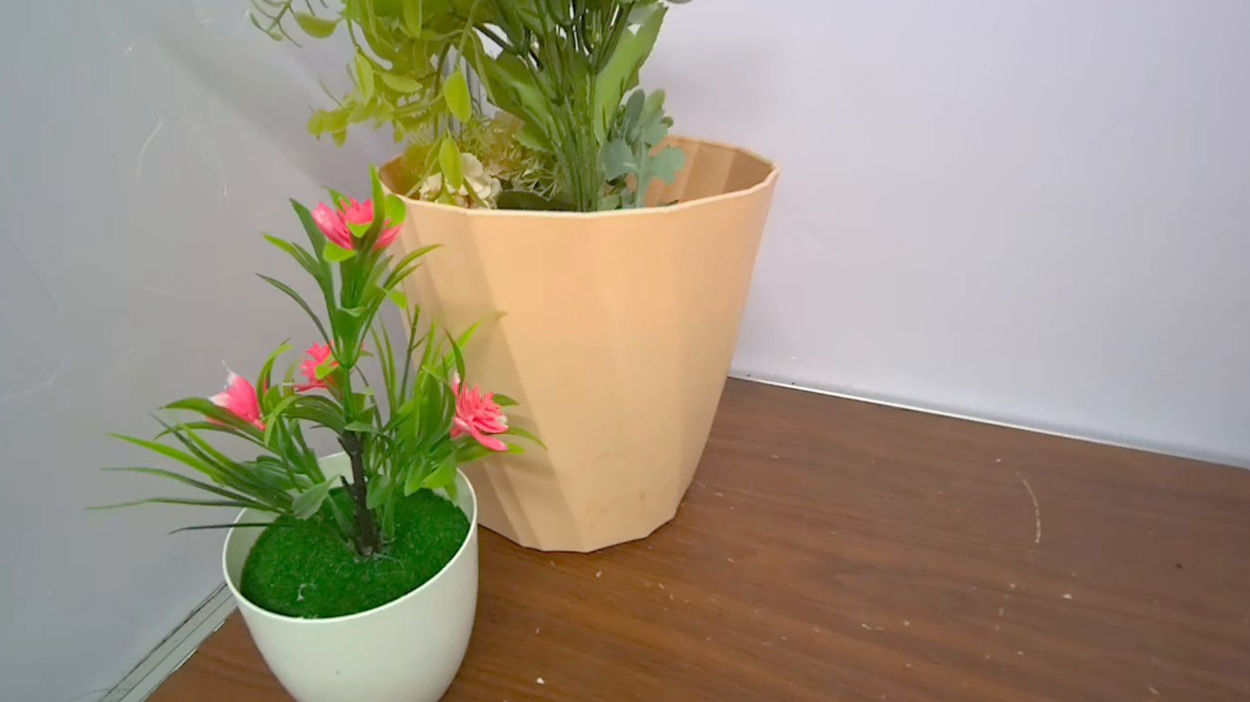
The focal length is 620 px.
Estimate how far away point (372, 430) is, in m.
0.23
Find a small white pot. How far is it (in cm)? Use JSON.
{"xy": [367, 667], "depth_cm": 22.6}
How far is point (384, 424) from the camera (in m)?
0.23
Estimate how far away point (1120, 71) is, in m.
0.36
